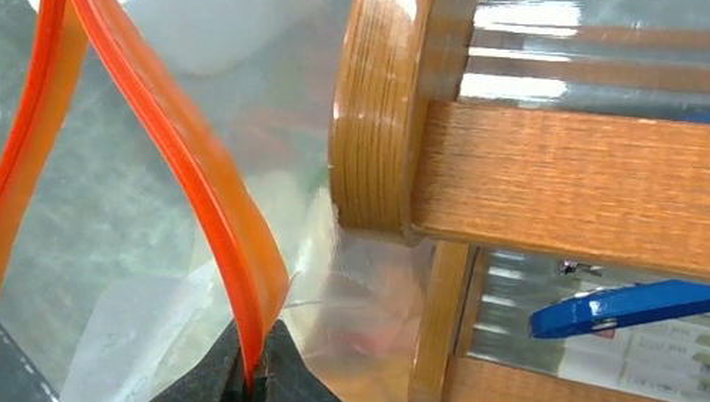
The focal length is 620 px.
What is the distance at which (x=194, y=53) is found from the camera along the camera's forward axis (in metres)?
0.443

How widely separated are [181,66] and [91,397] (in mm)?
246

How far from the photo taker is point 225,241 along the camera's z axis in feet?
0.336

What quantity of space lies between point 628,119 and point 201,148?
0.215 feet

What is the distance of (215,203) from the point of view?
10.3 centimetres

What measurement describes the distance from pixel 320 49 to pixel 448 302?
0.876 ft

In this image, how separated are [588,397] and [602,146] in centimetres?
14.2

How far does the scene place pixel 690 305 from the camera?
178 mm

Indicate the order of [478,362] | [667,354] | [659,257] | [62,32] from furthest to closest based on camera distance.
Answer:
[667,354] > [478,362] > [62,32] > [659,257]

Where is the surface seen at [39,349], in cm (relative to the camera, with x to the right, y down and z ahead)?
(-23.6, 11.1, 43.0)

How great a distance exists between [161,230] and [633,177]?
1.259ft

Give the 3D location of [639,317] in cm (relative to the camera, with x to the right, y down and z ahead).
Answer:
(8.1, 3.4, 18.5)

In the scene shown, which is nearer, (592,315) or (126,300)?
(592,315)

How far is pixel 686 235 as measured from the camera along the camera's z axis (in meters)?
0.083

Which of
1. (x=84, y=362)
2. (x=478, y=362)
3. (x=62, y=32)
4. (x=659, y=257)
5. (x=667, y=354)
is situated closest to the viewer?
(x=659, y=257)

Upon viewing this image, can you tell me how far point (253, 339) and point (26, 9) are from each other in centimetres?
50.7

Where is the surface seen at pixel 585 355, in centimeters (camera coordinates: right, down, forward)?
(10.6, 7.2, 29.6)

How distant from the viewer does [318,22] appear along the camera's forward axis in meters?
0.429

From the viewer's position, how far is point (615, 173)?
8.6 centimetres

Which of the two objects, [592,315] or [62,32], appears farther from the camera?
[592,315]

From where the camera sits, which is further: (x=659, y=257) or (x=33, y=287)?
(x=33, y=287)

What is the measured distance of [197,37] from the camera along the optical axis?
0.437 metres

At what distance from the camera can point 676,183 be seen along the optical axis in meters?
0.084
